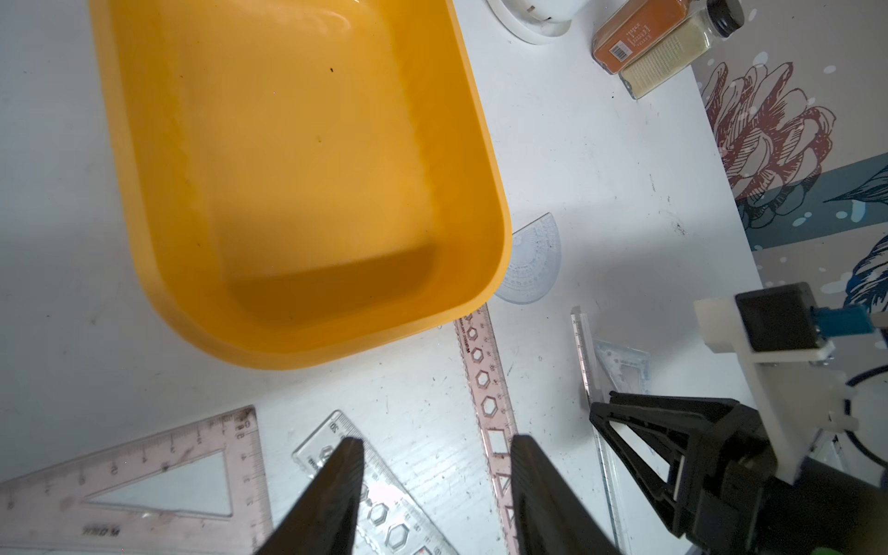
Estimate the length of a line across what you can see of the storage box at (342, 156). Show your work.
Physical size ≈ 16.5 cm
Edges: (121, 197), (488, 130)
Apparent size = √((488 − 121)² + (197 − 130)²) = 373 px
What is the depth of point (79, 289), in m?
0.143
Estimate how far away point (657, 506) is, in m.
0.188
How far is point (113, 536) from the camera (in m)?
0.133
